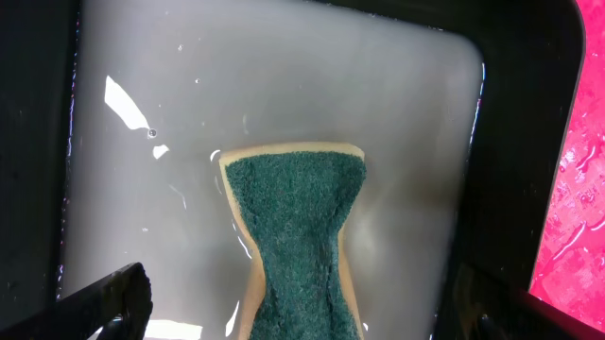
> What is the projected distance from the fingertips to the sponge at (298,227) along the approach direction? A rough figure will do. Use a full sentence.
The forward distance from the fingertips along the gripper's axis to the sponge at (298,227) is 2 centimeters.
